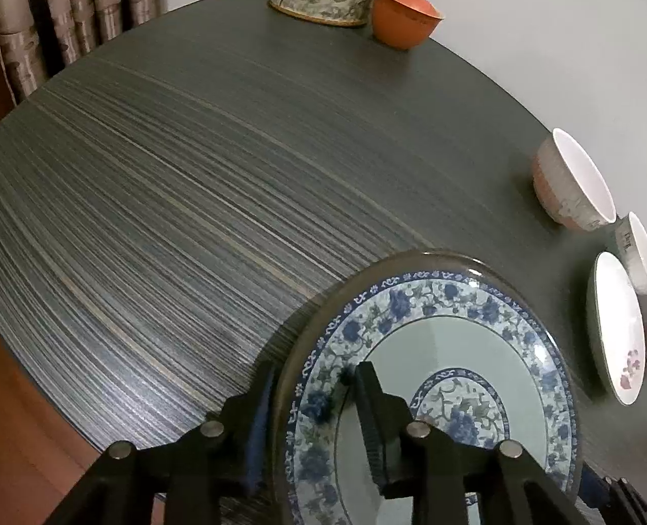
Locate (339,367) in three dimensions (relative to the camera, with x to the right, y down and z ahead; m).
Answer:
(0.007, 0.043, 0.124)

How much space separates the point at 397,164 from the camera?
21.6 cm

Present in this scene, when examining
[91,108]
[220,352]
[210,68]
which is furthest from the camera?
[210,68]

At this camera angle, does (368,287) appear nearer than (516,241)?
Yes

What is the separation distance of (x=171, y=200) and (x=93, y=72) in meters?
0.191

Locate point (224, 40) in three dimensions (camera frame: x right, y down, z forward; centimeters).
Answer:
(-9.4, -21.9, 23.7)

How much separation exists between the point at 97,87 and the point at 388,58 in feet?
0.970

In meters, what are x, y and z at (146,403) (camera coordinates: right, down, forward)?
(-0.082, 0.064, 0.116)

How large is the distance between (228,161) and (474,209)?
0.182 metres

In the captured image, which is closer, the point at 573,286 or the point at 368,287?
the point at 368,287

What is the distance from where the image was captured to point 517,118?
339 mm

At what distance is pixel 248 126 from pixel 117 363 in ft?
0.546

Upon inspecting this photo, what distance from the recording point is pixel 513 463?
0.183 ft

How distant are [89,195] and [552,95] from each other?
560mm

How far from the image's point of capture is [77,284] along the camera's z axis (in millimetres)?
126

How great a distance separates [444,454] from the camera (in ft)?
0.205

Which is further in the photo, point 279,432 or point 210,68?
point 210,68

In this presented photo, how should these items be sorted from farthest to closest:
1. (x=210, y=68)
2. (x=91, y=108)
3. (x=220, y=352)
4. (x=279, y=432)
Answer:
(x=210, y=68), (x=91, y=108), (x=220, y=352), (x=279, y=432)

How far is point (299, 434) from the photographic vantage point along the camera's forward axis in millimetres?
107

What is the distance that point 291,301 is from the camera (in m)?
0.155

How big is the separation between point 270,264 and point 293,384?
0.068 meters

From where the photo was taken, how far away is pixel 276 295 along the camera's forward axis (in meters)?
0.154

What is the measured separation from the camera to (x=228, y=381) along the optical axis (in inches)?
5.18
